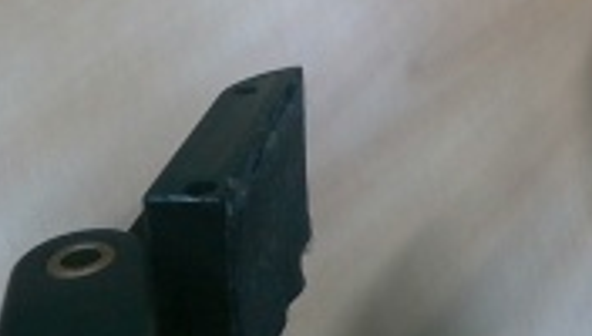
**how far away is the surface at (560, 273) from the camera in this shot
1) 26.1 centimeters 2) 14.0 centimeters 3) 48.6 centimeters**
2

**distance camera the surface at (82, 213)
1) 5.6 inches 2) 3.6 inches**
1

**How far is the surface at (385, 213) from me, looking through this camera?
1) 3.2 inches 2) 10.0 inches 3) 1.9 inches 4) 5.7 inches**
4

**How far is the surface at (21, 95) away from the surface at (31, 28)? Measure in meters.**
0.016 meters.

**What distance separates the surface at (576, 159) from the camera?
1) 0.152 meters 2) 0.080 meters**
1

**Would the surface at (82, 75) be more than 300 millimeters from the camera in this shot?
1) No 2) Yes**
1

